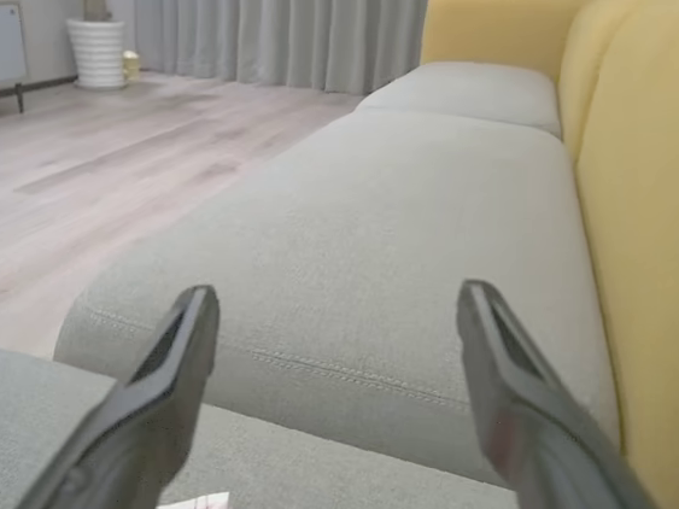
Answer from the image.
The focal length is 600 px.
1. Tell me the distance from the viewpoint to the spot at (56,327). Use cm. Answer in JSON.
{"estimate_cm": 113.3}
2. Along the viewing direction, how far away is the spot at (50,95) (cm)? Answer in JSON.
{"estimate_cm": 312.1}
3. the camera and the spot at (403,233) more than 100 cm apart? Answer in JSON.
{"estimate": false}
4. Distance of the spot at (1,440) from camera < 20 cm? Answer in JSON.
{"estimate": false}
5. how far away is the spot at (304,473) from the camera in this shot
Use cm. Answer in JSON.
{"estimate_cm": 36.2}
